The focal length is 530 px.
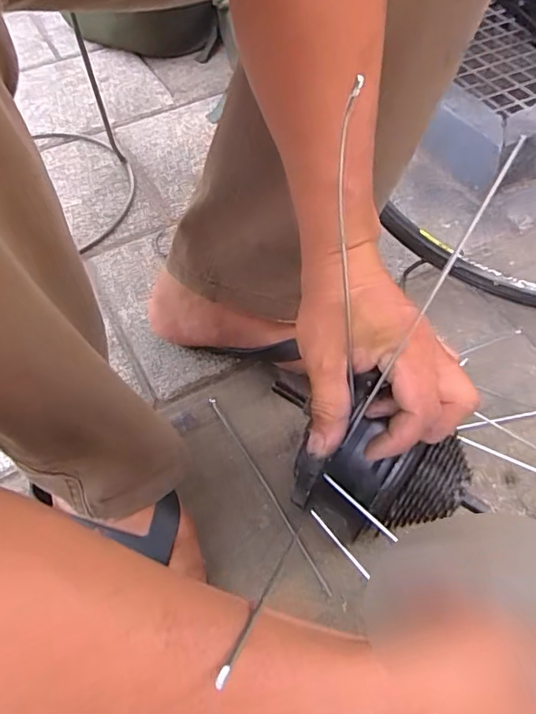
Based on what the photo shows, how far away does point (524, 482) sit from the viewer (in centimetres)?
47.9

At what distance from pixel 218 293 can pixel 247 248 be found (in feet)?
0.180

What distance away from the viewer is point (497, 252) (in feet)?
2.129

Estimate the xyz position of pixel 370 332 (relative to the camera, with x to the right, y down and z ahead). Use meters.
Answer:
(0.065, -0.016, 0.332)

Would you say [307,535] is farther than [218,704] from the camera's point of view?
Yes

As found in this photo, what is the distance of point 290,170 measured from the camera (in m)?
0.349

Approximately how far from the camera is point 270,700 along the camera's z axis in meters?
0.198

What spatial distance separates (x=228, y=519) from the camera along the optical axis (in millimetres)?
470

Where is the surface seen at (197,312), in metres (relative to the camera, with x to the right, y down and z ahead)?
(-0.068, -0.043, 0.507)

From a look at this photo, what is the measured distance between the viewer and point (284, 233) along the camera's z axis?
43.6 centimetres

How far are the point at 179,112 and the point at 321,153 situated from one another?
0.608 meters

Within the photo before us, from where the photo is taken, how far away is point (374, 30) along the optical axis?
0.297 m

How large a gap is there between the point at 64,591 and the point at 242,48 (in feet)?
1.011

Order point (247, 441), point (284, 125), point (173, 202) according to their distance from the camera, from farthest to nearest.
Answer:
point (173, 202) → point (247, 441) → point (284, 125)

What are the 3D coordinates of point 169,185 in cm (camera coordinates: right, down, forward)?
(-14.0, -24.4, 74.7)

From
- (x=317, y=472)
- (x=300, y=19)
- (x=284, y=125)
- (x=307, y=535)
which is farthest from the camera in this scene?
(x=307, y=535)

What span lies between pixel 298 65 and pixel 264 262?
17.6 centimetres

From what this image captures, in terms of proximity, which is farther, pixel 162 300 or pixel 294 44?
pixel 162 300

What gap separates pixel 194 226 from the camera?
0.471 metres

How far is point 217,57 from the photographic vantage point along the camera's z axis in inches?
36.60

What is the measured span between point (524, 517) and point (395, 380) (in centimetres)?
24.3

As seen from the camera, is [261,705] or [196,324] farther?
[196,324]

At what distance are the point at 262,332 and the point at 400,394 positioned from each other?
0.205m
